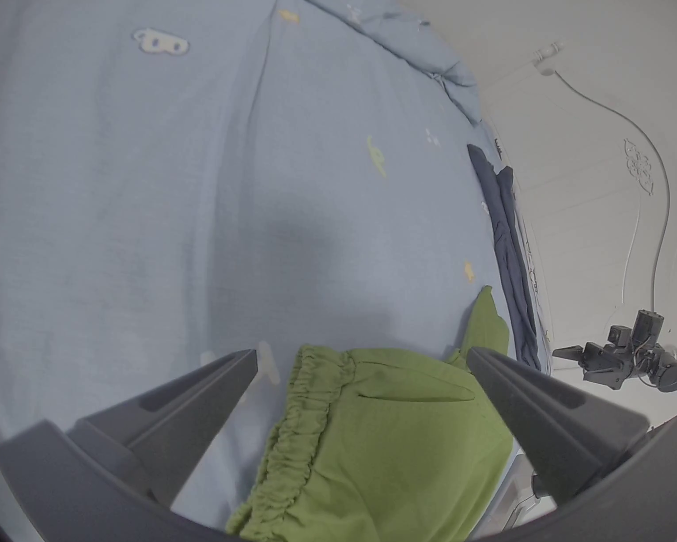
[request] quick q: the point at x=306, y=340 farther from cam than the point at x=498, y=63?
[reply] nope
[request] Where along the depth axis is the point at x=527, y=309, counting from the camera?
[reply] 0.509 meters
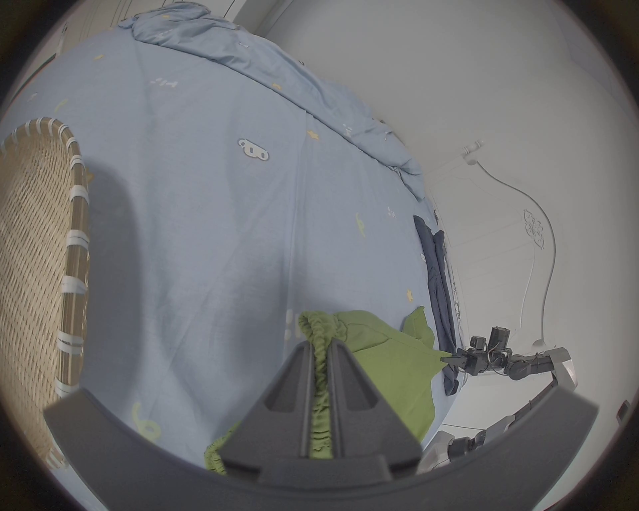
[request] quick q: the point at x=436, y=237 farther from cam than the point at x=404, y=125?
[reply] nope
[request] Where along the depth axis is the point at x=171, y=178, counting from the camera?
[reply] 0.136 meters
